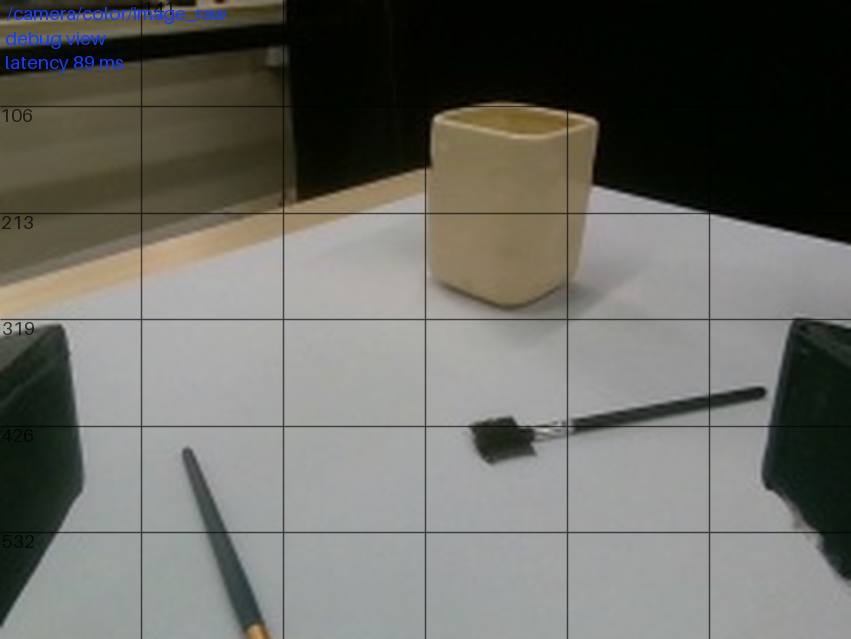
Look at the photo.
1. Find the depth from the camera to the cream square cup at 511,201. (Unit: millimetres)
Maybe 435 mm.
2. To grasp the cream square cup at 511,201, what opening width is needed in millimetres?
102 mm wide.
